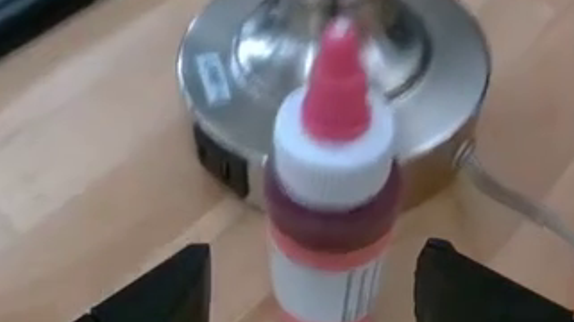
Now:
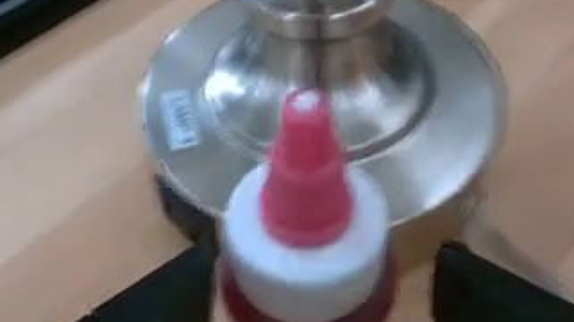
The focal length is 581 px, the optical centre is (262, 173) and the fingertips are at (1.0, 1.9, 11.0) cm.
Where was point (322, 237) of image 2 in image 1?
[349, 134]
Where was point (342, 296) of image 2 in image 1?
[362, 182]
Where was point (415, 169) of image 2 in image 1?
[413, 118]
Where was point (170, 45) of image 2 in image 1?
[201, 17]
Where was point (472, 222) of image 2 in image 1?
[465, 166]
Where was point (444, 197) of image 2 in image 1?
[441, 139]
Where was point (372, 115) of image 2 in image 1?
[377, 73]
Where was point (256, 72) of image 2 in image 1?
[281, 34]
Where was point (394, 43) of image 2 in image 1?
[397, 13]
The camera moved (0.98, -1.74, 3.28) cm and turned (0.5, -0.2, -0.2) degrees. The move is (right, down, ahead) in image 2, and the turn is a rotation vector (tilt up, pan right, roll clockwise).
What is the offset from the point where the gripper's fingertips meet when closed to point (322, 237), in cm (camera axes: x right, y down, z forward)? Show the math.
Same point in image 1: (349, 134)
Lens distortion: small
Corrected for the turn = (349, 134) rotated by (-0.5, 0.2, 0.2) degrees = (351, 139)
Disparity in y = 139 - 237 = -98 px
Pixels from centre = 139 - 173 = -34 px
Depth = (focal length · move down - pixels from centre · move ahead) / disparity = (581 · (-1.74) - (-34) · 3.28) / (-98) = (-1010.94 - (-111.52)) / (-98) = -899.42 / (-98) = 9.2 cm
Right of the camera = (x - centre x) · depth / focal length = (322 - 262) · 9.2 / 581 = 1.0 cm
Down from the camera = (y - centre y) · depth / focal length = (237 - 173) · 9.2 / 581 = 1.0 cm
Offset = (right, down, depth) - fingertips = (1.0, 1.0, 9.2) - (1.0, 1.9, 11.0) = (0.0, -0.9, -1.8) cm
Would closing now pinch that exact spot? maybe
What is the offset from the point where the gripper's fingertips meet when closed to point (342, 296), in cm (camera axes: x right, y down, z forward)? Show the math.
Same point in image 1: (362, 182)
Lens distortion: small
Corrected for the turn = (362, 182) rotated by (-0.5, 0.2, 0.2) degrees = (364, 187)
Disparity in y = 187 - 296 = -109 px
Pixels from centre = 187 - 173 = 14 px
Depth = (focal length · move down - pixels from centre · move ahead) / disparity = (581 · (-1.74) - 14 · 3.28) / (-109) = (-1010.94 - 45.92) / (-109) = -1056.86 / (-109) = 9.7 cm
Right of the camera = (x - centre x) · depth / focal length = (342 - 262) · 9.7 / 581 = 1.3 cm
Down from the camera = (y - centre y) · depth / focal length = (296 - 173) · 9.7 / 581 = 2.1 cm
Offset = (right, down, depth) - fingertips = (1.3, 2.1, 9.7) - (1.0, 1.9, 11.0) = (0.3, 0.2, -1.3) cm
Would closing now pinch that exact spot? yes
